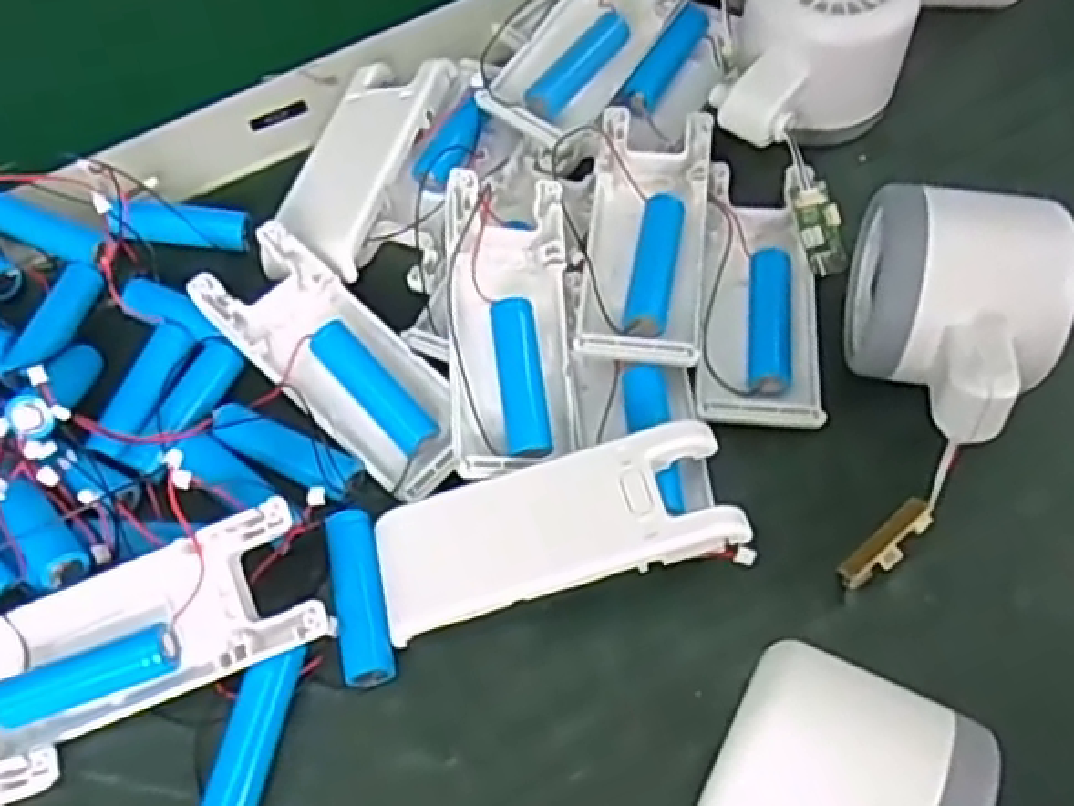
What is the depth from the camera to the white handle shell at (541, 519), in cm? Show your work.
Edges: (384, 595), (743, 509)
Real span parallel to the image plane ≈ 10.6 cm
Apparent span = √((743 - 384)² + (595 - 509)²) = 369 px
Focal length ≈ 1030 px
Depth = focal length · real span / apparent span = 1030 · 10.6 / 369 = 29.6 cm
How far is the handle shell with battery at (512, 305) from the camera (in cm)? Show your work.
Edges: (470, 169), (486, 476)
Real span parallel to the image plane ≈ 9.9 cm
Apparent span = √((486 - 470)² + (476 - 169)²) = 307 px
Depth = focal length · real span / apparent span = 1030 · 9.9 / 307 = 33.2 cm
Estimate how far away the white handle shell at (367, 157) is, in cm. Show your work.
Edges: (450, 59), (338, 275)
Real span parallel to the image plane ≈ 8.9 cm
Apparent span = √((450 - 338)² + (275 - 59)²) = 243 px
Depth = focal length · real span / apparent span = 1030 · 8.9 / 243 = 37.7 cm
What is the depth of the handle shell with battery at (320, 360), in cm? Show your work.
Edges: (197, 273), (427, 494)
Real span parallel to the image plane ≈ 10.2 cm
Apparent span = √((427 - 197)² + (494 - 273)²) = 319 px
Depth = focal length · real span / apparent span = 1030 · 10.2 / 319 = 32.9 cm
